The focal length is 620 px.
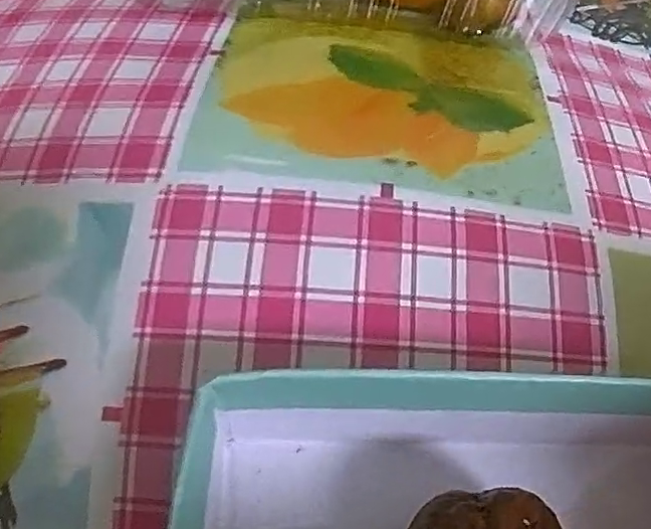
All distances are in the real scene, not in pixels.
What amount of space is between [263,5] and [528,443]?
18.3 centimetres

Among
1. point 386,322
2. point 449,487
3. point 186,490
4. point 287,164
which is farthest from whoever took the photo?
point 287,164

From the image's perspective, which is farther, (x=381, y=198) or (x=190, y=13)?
(x=190, y=13)

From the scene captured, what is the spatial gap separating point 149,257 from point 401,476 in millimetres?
83

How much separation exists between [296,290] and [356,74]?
8.5cm

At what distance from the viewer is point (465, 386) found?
0.384 feet

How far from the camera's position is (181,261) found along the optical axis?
15.5cm

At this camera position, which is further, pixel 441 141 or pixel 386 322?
pixel 441 141

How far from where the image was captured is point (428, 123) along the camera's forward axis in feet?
0.619

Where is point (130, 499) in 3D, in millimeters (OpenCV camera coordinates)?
(-46, 49, 126)

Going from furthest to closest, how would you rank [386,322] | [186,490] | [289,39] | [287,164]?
[289,39] → [287,164] → [386,322] → [186,490]

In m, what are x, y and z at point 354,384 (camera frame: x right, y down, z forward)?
(0.005, 0.023, 0.115)

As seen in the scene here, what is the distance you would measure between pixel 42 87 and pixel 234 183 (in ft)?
0.274

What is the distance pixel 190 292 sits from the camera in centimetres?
15.1

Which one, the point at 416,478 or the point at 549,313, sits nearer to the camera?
the point at 416,478

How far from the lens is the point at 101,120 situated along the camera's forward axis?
0.178 metres

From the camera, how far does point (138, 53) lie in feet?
0.651

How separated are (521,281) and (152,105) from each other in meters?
0.122

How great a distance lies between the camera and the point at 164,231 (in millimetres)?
159

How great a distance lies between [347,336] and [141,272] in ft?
0.181

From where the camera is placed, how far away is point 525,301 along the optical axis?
155 millimetres

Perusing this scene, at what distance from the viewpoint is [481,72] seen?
0.690ft

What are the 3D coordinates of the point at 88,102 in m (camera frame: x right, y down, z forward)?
(-0.076, -0.054, 0.182)
